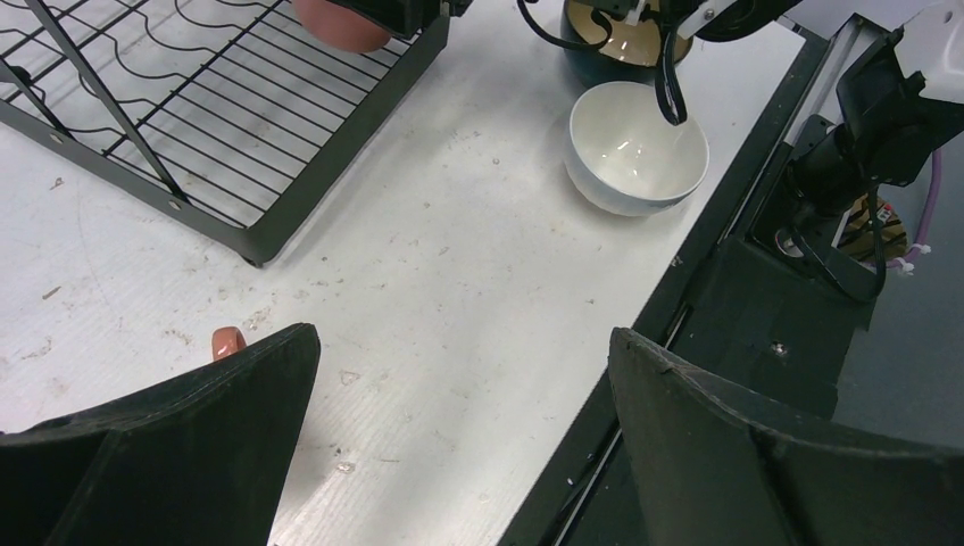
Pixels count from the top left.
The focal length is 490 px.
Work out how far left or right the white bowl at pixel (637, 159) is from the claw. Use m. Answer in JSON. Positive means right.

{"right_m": 0.142}

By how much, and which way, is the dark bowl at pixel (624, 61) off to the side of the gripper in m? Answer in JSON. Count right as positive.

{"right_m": 0.126}

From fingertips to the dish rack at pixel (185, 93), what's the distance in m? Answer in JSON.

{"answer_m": 0.410}

